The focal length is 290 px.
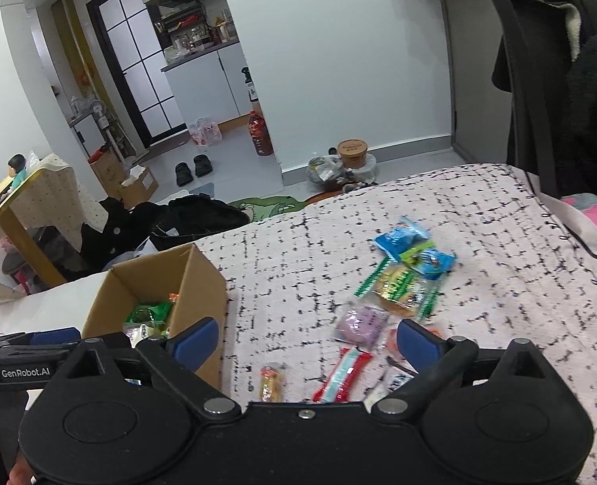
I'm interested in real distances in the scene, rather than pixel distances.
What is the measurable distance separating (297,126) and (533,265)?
122.5 centimetres

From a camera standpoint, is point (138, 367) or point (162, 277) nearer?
point (138, 367)

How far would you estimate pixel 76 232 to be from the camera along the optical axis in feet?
3.366

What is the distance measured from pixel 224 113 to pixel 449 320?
2.495m

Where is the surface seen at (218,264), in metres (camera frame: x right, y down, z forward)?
(-0.124, 0.034, 0.447)

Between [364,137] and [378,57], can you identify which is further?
[364,137]

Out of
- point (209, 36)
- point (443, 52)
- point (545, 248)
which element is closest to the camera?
point (545, 248)

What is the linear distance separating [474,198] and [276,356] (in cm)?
35.0

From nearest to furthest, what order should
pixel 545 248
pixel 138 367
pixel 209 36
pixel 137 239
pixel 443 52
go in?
pixel 138 367, pixel 545 248, pixel 443 52, pixel 137 239, pixel 209 36

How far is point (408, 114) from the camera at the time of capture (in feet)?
4.191

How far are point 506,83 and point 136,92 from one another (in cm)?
318.1

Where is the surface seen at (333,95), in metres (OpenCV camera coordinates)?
(0.153, -0.668, 1.214)

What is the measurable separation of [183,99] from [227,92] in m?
0.396

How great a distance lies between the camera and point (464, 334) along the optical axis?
0.257m

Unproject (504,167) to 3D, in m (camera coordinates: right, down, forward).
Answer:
(0.341, -0.128, 0.393)

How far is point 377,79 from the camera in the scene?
1.159 m

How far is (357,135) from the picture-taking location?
1.353 meters

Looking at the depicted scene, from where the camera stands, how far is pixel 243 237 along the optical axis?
46.8cm

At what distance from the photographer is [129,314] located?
371 mm

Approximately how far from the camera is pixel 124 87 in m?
2.372

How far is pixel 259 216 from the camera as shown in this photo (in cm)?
133.1

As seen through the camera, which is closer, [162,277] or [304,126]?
[162,277]

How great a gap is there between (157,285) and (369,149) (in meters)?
1.260
